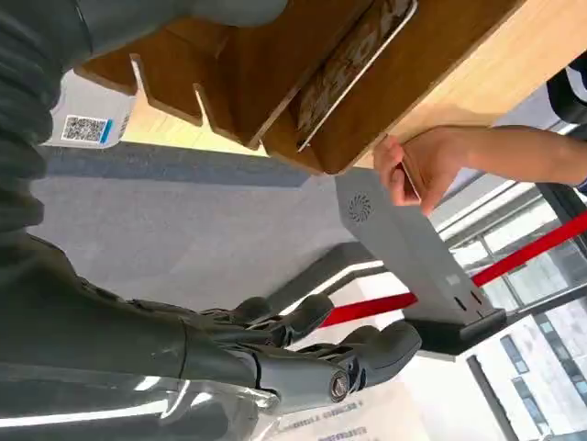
Looking through the camera, the patterned card at <351, 69> is about 4.5 inches away.
Measured from the camera, the spot at pixel <511, 31> is 14.4 inches away.
The estimated depth of the spot at pixel <382, 240> from the camera is 49.4 inches.
From where the picture was taken, the spot at pixel <123, 84> is about 5.8 inches away.
